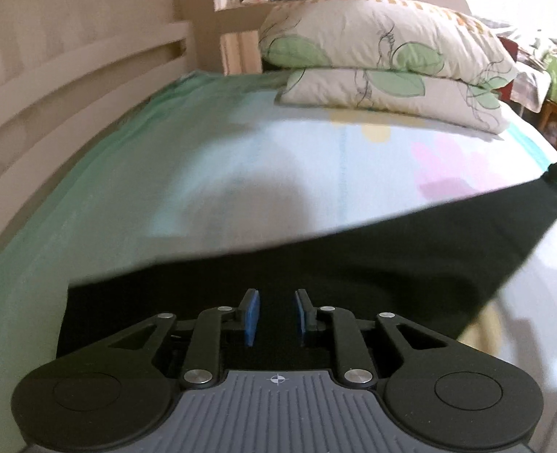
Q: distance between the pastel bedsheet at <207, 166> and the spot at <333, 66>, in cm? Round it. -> roughly 38 centimeters
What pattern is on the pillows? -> Green leaves
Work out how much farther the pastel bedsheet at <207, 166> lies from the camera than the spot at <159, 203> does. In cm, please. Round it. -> roughly 6 centimeters
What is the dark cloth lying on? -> A pale bedsheet on a bed
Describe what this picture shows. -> A black gripper is in front of a bed with a pastel sheet, a dark cloth spread across it and two stacked pillows at the far end.
